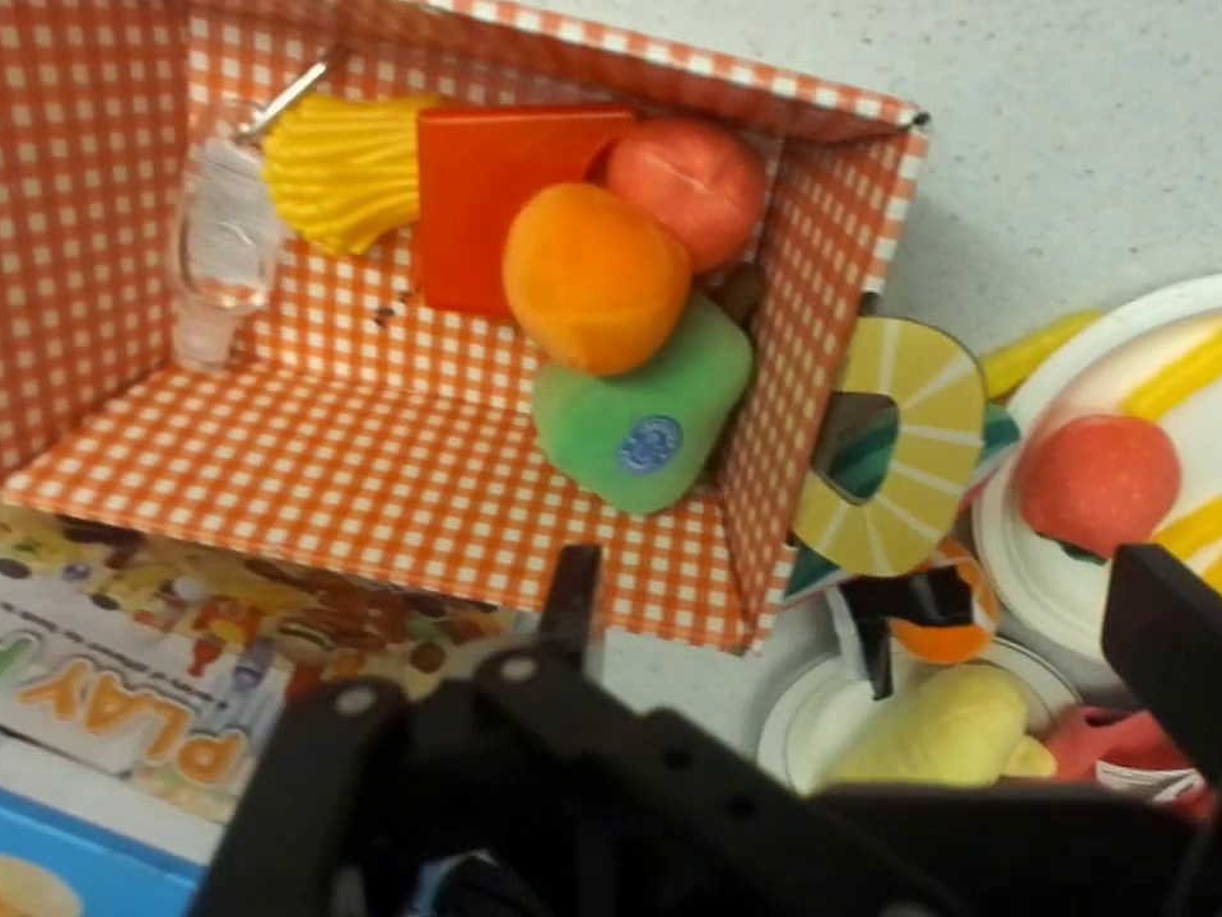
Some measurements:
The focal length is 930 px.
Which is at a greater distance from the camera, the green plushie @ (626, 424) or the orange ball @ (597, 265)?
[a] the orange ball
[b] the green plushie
b
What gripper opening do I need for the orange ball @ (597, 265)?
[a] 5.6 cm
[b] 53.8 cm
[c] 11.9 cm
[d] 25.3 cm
a
